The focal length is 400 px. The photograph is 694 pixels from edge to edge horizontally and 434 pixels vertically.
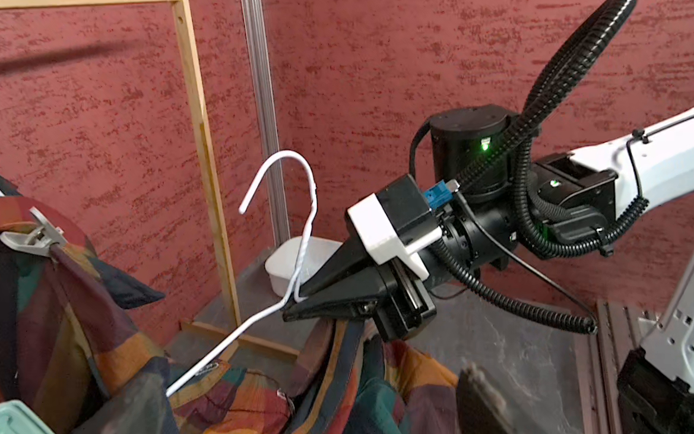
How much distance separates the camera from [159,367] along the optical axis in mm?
267

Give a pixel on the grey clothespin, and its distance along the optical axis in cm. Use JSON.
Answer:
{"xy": [33, 237], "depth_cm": 24.0}

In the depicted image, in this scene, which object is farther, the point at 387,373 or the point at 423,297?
the point at 387,373

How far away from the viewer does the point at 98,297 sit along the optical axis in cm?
24.4

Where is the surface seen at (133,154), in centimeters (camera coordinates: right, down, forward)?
(-37.4, -10.2, 66.1)

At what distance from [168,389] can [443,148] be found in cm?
26.0

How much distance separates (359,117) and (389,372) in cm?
63.9

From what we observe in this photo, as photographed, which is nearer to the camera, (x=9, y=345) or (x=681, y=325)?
(x=9, y=345)

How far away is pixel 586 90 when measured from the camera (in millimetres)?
710

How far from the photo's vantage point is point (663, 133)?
0.369 m

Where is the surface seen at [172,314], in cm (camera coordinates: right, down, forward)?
(-35.4, 18.2, 80.8)

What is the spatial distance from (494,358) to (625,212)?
18.18 inches

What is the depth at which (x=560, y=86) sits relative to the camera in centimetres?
25.2

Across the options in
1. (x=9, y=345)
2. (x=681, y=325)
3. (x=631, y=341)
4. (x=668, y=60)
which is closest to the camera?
(x=9, y=345)

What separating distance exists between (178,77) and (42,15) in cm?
25.3

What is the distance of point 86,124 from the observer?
0.573 meters

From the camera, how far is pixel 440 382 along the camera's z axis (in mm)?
340

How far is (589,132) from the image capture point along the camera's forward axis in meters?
0.737
